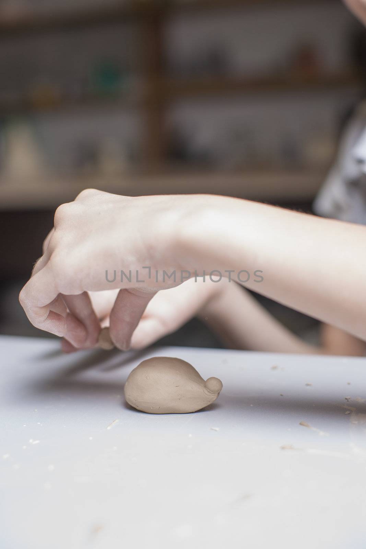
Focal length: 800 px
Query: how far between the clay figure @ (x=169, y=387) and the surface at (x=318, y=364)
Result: 0.146 m
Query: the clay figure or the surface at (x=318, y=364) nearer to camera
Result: the clay figure
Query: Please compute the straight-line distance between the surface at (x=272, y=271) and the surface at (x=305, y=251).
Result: 0.023 m
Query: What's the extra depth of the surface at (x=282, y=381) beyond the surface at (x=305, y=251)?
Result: 0.113 m
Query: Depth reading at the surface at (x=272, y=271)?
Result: 0.475 m
